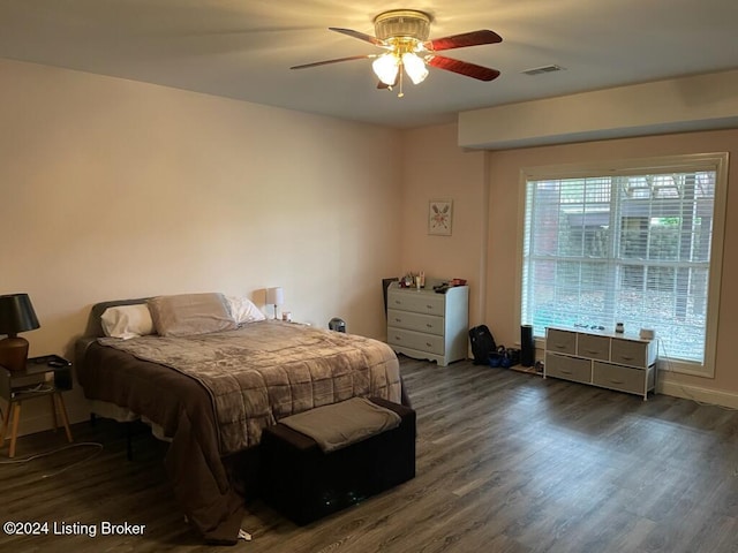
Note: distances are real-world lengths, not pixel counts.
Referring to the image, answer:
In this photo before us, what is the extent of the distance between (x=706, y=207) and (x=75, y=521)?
5.00m

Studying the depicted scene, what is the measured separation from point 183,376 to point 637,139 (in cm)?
426

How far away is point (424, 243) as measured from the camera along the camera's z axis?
6473mm

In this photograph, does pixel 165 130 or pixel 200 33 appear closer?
pixel 200 33

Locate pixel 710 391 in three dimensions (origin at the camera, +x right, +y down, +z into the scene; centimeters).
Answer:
(287, 96, 462)

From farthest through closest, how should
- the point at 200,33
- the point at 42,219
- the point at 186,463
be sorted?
the point at 42,219 > the point at 200,33 > the point at 186,463

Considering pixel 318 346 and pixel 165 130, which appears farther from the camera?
pixel 165 130

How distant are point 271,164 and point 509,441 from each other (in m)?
3.23

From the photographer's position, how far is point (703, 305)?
4.66 meters

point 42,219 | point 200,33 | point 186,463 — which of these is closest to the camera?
point 186,463

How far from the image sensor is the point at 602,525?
2766mm

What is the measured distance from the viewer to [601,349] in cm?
496

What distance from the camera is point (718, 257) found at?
4.52 meters

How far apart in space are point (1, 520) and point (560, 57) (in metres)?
4.19

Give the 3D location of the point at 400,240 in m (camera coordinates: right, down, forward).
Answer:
(0.38, -0.44, 6.67)

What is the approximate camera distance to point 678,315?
15.8ft

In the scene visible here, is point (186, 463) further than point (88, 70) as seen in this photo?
No

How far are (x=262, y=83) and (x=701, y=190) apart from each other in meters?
3.72

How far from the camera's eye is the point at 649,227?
4.92 meters

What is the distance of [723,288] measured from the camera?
4.52 metres

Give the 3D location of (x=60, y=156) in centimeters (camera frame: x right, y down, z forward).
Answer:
(-222, -87, 396)

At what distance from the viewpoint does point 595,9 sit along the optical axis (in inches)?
110

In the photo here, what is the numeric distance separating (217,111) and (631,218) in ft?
12.6
